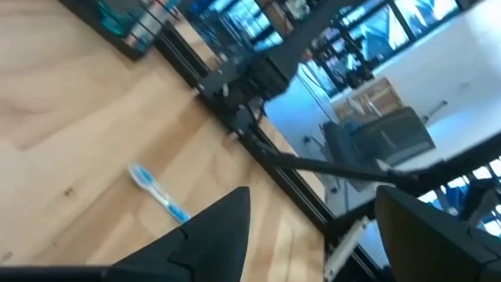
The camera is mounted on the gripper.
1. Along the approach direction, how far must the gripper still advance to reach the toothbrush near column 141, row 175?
24.7 centimetres
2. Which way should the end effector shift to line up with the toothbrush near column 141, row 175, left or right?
left
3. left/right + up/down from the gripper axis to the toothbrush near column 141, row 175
18.6 centimetres to the left; 11.5 centimetres down
